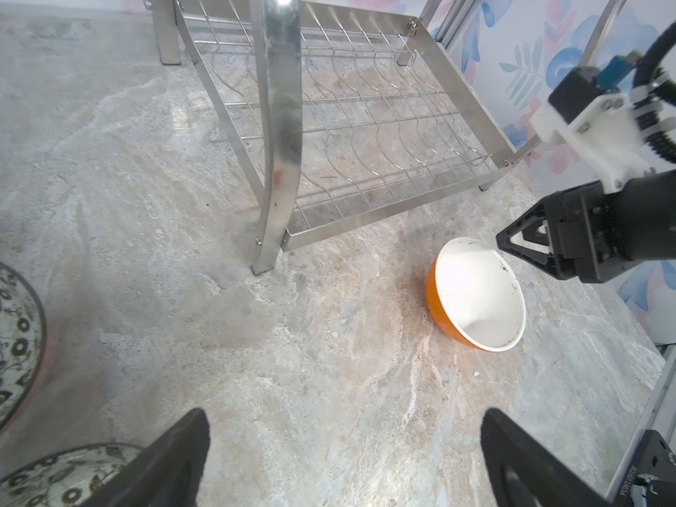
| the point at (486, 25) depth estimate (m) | 0.595 |
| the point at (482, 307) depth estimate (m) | 0.334 |
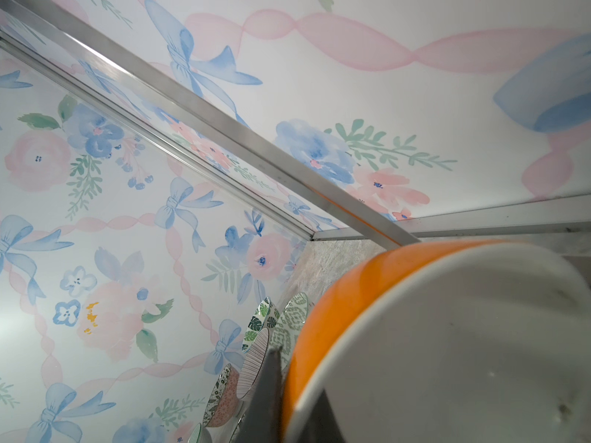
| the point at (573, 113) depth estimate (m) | 0.154 |
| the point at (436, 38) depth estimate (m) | 0.157 |
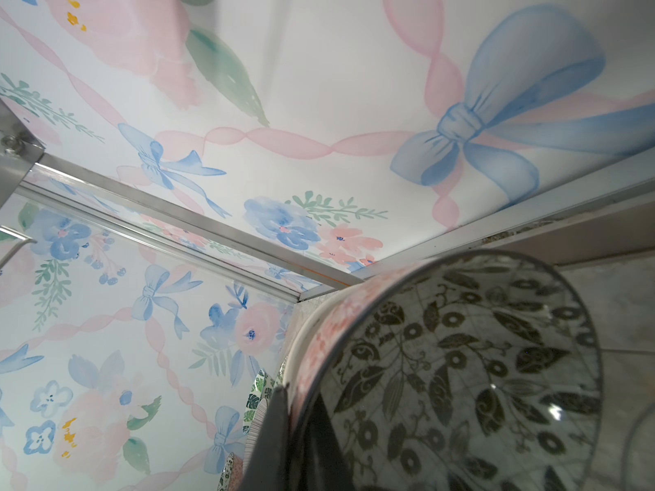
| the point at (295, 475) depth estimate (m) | 0.063 |
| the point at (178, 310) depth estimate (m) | 0.722 |
